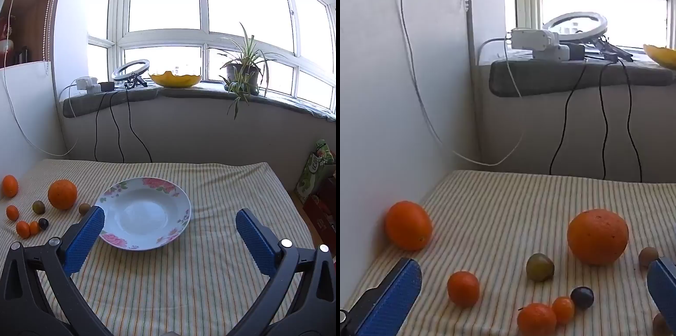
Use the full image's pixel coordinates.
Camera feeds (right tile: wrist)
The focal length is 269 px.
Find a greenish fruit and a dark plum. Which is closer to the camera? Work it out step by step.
Greenish fruit: pixel (540, 267), depth ~ 28.5 cm
Dark plum: pixel (582, 297), depth ~ 25.0 cm
Comparison: 25.0 < 28.5
Closer to the camera: dark plum
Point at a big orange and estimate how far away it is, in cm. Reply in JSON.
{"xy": [598, 236], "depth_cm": 28.4}
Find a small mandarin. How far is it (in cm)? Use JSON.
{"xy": [463, 289], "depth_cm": 24.7}
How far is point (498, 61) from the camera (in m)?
0.56
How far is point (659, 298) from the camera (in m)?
0.09
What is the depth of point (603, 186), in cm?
45.7
